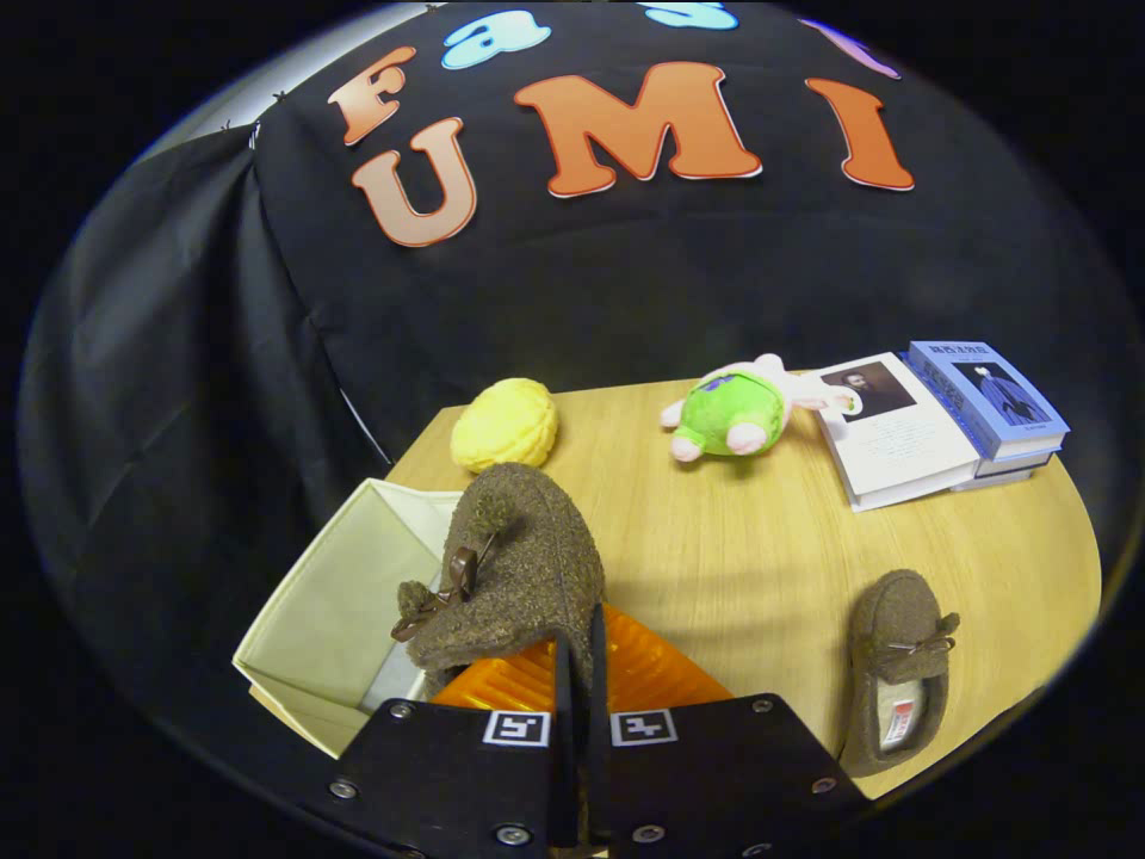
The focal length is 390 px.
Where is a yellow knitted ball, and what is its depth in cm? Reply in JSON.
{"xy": [505, 424], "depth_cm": 51.4}
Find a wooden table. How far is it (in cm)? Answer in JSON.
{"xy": [763, 561], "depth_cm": 34.5}
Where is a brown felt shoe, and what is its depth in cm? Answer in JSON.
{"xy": [513, 573], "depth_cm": 12.9}
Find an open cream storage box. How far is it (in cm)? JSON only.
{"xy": [322, 620], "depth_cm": 28.0}
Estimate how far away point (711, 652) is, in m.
0.285
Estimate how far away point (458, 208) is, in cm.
60.5
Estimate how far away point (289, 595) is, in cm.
24.6
